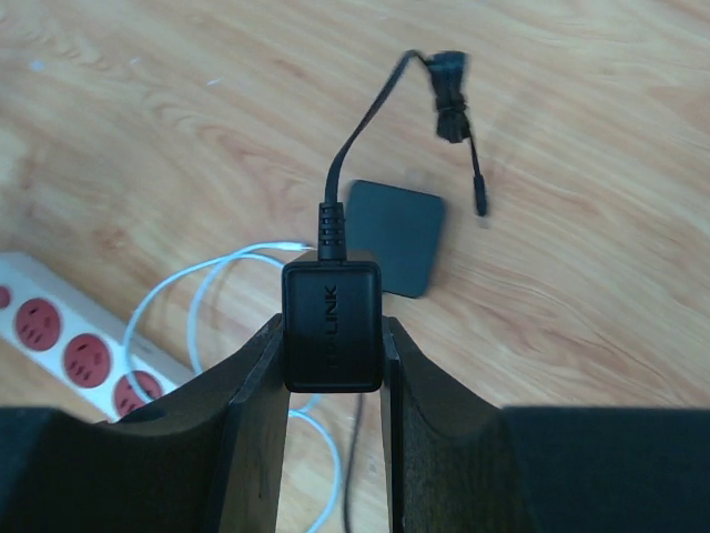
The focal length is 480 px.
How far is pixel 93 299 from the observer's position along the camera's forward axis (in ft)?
1.161

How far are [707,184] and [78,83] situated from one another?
0.437 m

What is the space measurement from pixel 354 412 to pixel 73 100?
310 millimetres

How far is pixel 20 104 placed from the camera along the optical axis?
0.365 m

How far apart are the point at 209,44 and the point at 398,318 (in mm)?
235

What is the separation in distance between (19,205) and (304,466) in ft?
0.958

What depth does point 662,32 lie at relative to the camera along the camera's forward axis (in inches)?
11.38

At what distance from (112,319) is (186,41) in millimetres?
207

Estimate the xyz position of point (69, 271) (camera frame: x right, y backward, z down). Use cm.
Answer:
(-21.5, -35.7, 0.4)

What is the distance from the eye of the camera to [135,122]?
1.143ft

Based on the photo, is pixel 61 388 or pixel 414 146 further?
pixel 61 388

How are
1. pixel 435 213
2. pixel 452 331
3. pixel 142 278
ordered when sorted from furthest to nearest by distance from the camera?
pixel 142 278 > pixel 452 331 > pixel 435 213

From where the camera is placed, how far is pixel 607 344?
0.295 m

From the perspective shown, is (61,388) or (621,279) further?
(61,388)

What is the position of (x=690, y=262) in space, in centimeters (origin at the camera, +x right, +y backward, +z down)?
(20.4, -28.7, -0.2)

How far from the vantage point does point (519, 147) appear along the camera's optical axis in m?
0.304

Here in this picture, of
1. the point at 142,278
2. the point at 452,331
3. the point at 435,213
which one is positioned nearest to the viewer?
the point at 435,213

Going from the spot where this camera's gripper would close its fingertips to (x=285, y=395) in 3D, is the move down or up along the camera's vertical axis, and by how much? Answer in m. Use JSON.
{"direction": "down", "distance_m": 0.018}

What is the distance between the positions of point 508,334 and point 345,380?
20.6cm

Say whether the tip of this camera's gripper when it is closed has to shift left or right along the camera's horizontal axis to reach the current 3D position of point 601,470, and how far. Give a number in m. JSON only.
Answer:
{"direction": "right", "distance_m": 0.022}

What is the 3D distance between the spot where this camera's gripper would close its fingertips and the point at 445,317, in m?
0.175

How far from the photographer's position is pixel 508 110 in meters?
0.305

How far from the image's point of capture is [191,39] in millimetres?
341

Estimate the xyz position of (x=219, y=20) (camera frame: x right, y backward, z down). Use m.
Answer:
(-0.097, -0.337, -0.175)

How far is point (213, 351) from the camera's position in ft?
1.109

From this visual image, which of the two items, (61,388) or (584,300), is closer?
(584,300)

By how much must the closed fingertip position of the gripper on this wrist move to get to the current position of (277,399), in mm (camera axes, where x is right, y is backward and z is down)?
(-15, 23, 16)
